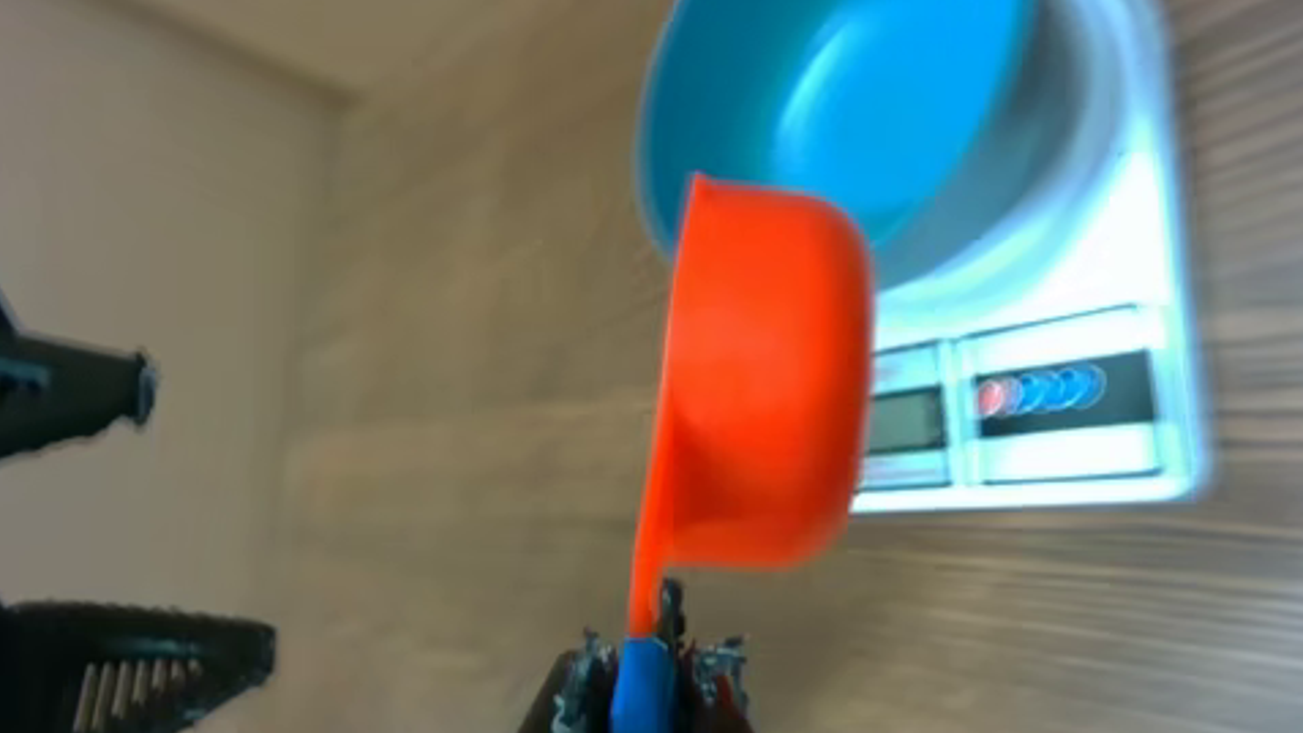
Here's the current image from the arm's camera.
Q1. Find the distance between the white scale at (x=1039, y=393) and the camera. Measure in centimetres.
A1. approximately 30.4 cm

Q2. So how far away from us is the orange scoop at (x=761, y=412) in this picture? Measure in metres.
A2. approximately 0.104 m

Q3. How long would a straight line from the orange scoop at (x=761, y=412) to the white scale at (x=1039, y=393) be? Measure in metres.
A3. approximately 0.232 m

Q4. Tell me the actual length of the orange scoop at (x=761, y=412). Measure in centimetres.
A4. approximately 5.0 cm

